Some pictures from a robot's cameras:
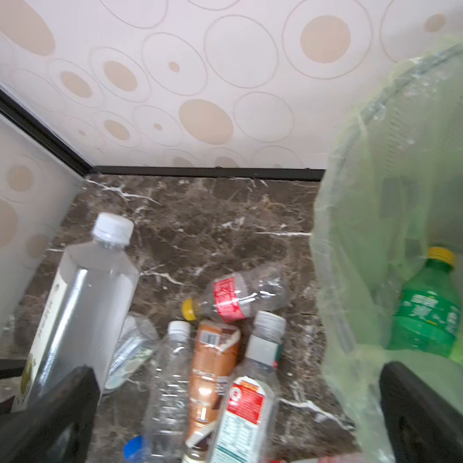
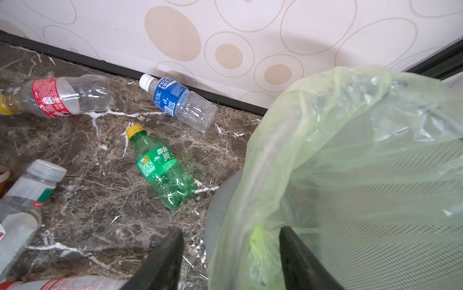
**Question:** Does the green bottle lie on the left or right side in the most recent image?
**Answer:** left

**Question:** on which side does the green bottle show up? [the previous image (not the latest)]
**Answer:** right

